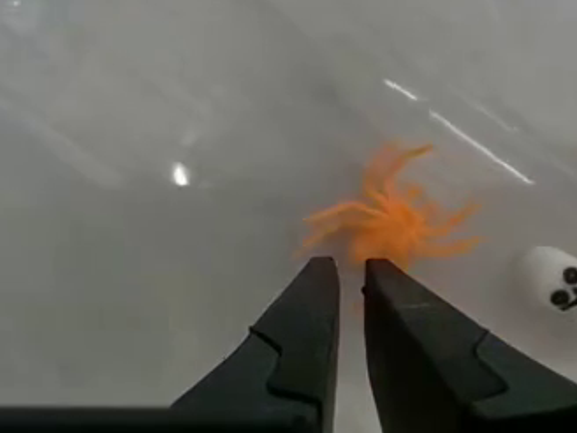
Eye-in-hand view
Operator: For the log: distance between the orange spider at (387,219) and the spot at (296,108)?
a) 3 centimetres b) 5 centimetres
Robot: a
Operator: What's the z-distance of the orange spider at (387,219) from the camera?
a) 111 centimetres b) 52 centimetres c) 24 centimetres d) 11 centimetres
Robot: d
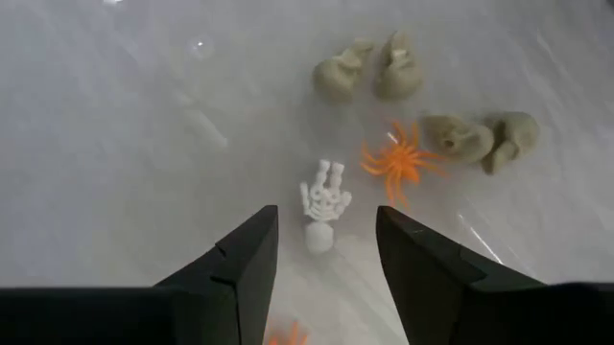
Operator: For the log: distance between the orange spider at (398,162) and the spot at (601,158)?
a) 4 centimetres b) 16 centimetres c) 8 centimetres
Robot: c
Operator: What's the z-distance of the orange spider at (398,162) from the camera?
a) 32 centimetres b) 20 centimetres c) 51 centimetres d) 12 centimetres
Robot: d
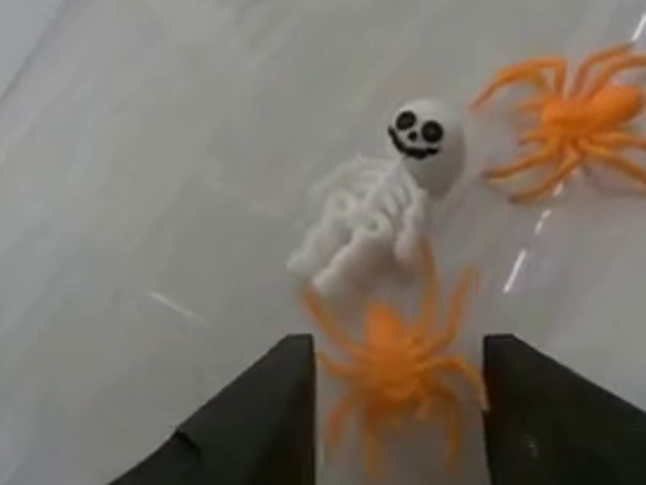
Operator: For the log: distance between the small orange spider at (393,360) and the spot at (93,24)?
a) 9 centimetres b) 42 centimetres c) 88 centimetres d) 20 centimetres
Robot: a
Operator: What's the z-distance of the tiny white skeleton at (384,195) from the camera?
a) 11 centimetres b) 20 centimetres c) 7 centimetres
Robot: a
